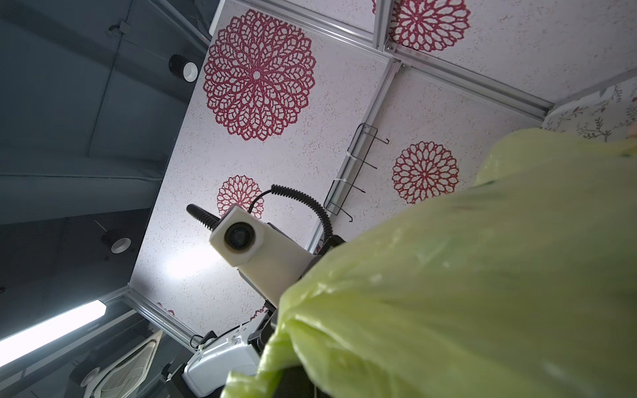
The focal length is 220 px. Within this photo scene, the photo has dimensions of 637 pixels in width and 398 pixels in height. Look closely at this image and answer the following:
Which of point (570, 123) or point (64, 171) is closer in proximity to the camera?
point (570, 123)

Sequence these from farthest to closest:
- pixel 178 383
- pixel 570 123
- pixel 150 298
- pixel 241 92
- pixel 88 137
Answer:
pixel 88 137
pixel 150 298
pixel 241 92
pixel 570 123
pixel 178 383

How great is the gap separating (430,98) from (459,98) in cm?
7.3

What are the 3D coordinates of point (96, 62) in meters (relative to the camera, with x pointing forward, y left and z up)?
(1.709, 1.688, 0.949)

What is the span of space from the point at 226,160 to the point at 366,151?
1.488 feet

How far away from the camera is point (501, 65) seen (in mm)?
493

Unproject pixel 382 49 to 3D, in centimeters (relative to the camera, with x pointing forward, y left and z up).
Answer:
(59.1, -17.8, 35.9)

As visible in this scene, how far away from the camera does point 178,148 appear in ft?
2.53

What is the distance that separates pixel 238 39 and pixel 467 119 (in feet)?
2.35

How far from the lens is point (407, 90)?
0.61 metres

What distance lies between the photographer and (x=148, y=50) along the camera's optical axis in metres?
2.00

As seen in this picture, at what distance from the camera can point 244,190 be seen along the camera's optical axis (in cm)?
72.8

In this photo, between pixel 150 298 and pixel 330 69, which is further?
pixel 150 298

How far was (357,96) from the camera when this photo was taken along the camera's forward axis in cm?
64.3

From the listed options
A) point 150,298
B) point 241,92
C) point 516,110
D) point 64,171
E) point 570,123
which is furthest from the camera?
point 64,171

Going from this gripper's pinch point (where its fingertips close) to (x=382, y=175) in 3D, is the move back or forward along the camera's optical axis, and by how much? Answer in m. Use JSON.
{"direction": "forward", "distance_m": 0.545}

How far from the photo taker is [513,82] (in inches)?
20.49

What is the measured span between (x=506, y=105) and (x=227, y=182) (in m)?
0.81

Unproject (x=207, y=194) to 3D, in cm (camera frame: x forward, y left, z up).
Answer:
(75.7, 36.9, 0.3)

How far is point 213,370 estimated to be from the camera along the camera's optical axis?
33.8 cm

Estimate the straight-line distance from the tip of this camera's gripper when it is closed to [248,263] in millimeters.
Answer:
87

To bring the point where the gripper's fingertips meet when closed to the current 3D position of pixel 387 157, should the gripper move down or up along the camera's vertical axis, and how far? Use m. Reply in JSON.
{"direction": "up", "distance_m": 0.152}

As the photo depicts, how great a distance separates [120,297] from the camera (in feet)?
2.70

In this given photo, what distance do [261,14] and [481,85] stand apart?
2.156 feet

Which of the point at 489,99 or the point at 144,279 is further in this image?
the point at 144,279

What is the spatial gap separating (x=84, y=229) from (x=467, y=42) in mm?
2903

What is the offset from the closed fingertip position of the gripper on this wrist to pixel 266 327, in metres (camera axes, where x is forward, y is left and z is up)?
(0.196, 0.065, -0.111)
